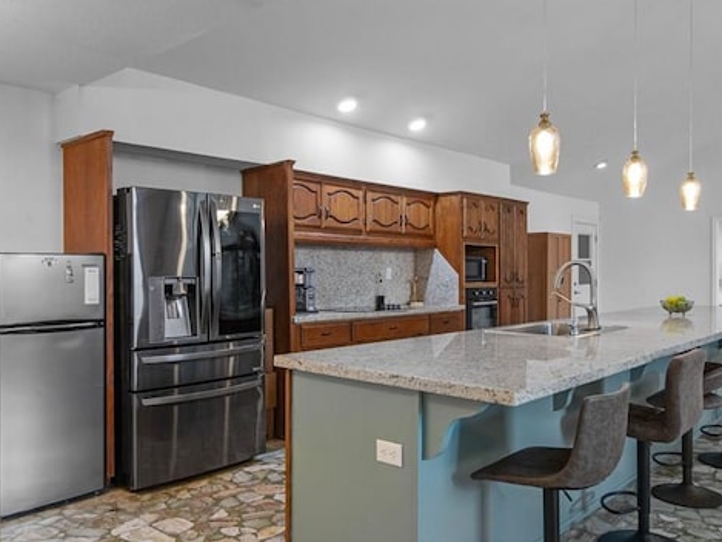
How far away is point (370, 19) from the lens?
156 inches

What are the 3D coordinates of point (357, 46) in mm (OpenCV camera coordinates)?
(-16, -1548, 4221)

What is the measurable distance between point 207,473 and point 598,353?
8.62 ft

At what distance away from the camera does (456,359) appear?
2.32 m

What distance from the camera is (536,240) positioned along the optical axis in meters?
7.87

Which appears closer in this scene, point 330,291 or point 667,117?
point 330,291

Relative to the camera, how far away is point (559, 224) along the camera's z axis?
8855 mm

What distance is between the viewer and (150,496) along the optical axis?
3569mm

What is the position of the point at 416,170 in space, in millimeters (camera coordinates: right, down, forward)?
(545, -982, 5894)

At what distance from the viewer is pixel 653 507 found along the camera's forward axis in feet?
10.2

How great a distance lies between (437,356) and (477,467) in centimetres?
45

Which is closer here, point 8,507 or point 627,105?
point 8,507

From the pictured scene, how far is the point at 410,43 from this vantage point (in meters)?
4.30

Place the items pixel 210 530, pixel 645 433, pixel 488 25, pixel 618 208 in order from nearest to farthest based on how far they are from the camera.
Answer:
pixel 645 433
pixel 210 530
pixel 488 25
pixel 618 208

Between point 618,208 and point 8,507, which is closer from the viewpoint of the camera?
point 8,507

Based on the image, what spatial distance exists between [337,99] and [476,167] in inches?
95.3

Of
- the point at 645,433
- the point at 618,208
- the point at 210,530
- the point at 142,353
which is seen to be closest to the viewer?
the point at 645,433

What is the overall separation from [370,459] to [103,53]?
2.47 meters

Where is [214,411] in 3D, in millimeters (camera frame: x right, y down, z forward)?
(-910, 884, 3907)

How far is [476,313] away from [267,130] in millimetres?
2764

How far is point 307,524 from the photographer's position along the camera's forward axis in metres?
2.41

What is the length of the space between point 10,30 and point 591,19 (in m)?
3.81

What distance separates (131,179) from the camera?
4.37 metres
